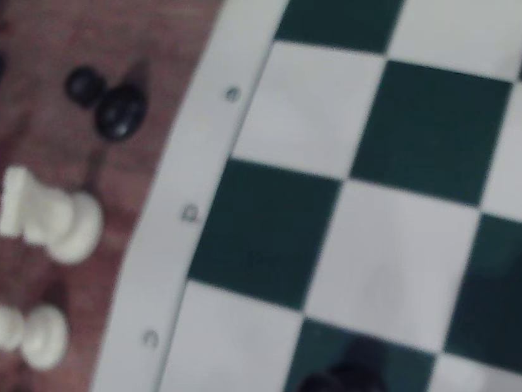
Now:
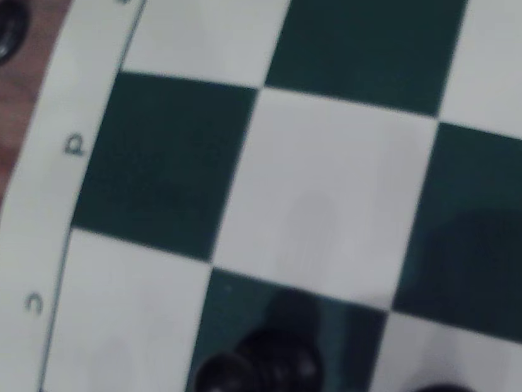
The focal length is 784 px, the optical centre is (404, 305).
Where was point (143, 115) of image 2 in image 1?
[249, 194]
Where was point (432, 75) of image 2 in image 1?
[476, 175]
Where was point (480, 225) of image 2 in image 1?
[509, 291]
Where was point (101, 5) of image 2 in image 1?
[211, 100]
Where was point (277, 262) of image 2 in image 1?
[355, 315]
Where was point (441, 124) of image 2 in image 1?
[482, 214]
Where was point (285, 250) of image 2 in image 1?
[362, 306]
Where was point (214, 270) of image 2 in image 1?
[306, 318]
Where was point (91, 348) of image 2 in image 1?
[199, 376]
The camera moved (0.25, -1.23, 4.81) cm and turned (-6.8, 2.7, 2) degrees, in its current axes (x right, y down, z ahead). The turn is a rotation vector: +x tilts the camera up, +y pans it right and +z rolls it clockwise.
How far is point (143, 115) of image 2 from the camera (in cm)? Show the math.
Same point in image 1: (249, 194)
Lens distortion: too large to triangulate
Estimated depth ≈ 15.7 cm
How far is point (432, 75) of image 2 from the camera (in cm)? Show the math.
Same point in image 1: (476, 175)
Lens distortion: too large to triangulate
Estimated depth ≈ 14.6 cm
